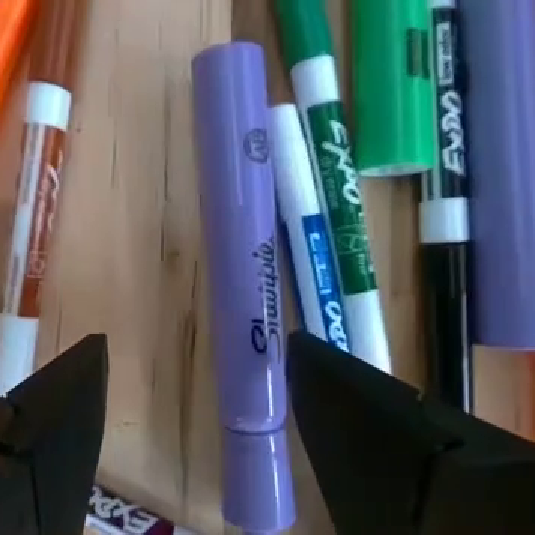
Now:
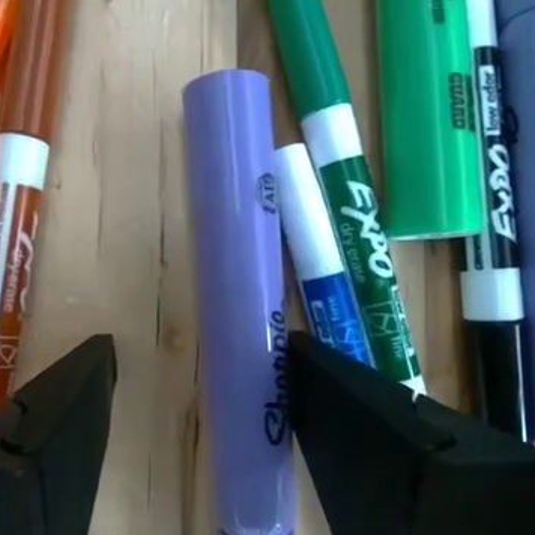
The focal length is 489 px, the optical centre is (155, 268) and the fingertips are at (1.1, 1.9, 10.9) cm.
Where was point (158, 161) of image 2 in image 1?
[163, 108]
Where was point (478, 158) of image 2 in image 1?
[432, 103]
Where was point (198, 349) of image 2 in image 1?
[196, 270]
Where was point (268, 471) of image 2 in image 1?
[257, 374]
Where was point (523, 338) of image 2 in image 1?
[468, 257]
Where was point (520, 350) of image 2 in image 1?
[465, 267]
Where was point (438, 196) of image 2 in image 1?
[395, 135]
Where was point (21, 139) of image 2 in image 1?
[48, 87]
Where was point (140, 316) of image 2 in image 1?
[147, 239]
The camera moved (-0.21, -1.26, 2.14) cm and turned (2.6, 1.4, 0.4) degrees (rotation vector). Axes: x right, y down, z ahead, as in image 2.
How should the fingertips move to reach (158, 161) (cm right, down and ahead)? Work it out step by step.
Same point in image 1: (163, 108)
Lens distortion: small
Without the rotation = (163, 108) rotated by (-2.6, -1.4, -0.4) degrees = (150, 132)
Shift in y = 132 − 161 = -29 px
Pixels from centre = 132 − 268 = -136 px
Depth = (focal length × move down − pixels from centre × move ahead) / shift = (489 × (-1.26) − (-136) × 2.14) / (-29) = (-616.14 − (-291.04)) / (-29) = -325.1 / (-29) = 11.2 cm
Right of the camera = (x − centre x) × depth / focal length = (158 − 155) × 11.2 / 489 = 0.1 cm
Down from the camera = (y − centre y) × depth / focal length = (161 − 268) × 11.2 / 489 = -2.5 cm
Offset = (right, down, depth) − fingertips = (0.1, -2.5, 11.2) − (1.1, 1.9, 10.9) = (-1.0, -4.4, 0.3) cm
Between the fingers? no
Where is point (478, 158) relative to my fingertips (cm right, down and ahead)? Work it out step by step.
Same point in image 1: (432, 103)
Lens distortion: small
Without the rotation = (432, 103) rotated by (-2.6, -1.4, -0.4) degrees = (412, 128)
Shift in x = 412 − 478 = -66 px
Pixels from centre = 412 − 155 = 257 px
Depth = (focal length × move right − pixels from centre × move ahead) / shift = (489 × (-0.21) − 257 × 2.14) / (-66) = (-102.69 − 549.98) / (-66) = -652.67 / (-66) = 9.9 cm
Right of the camera = (x − centre x) × depth / focal length = (478 − 155) × 9.9 / 489 = 6.5 cm
Down from the camera = (y − centre y) × depth / focal length = (158 − 268) × 9.9 / 489 = -2.2 cm
Offset = (right, down, depth) − fingertips = (6.5, -2.2, 9.9) − (1.1, 1.9, 10.9) = (5.4, -4.1, -1.0) cm
Between the fingers? no
